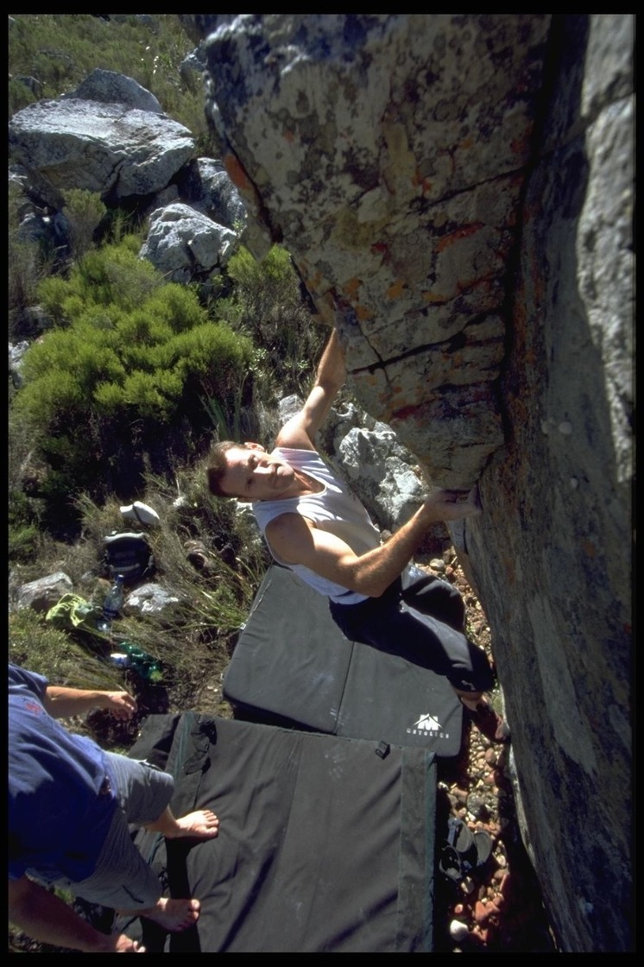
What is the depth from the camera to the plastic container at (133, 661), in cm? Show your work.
Edge pixels: (109, 655), (163, 680)
True size across the view ≈ 38.3 cm
Size in pixels = √((163 - 109)² + (680 - 655)²) = 60 px
Focal length ≈ 560 px
Depth = focal length · true size / size in pixels = 560 · 38.3 / 60 = 357.5 cm
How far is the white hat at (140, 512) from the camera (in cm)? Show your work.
Edge pixels: (120, 507), (160, 524)
True size across the view ≈ 33.5 cm
Size in pixels = √((160 - 120)² + (524 - 507)²) = 43 px
Depth = focal length · true size / size in pixels = 560 · 33.5 / 43 = 436.3 cm
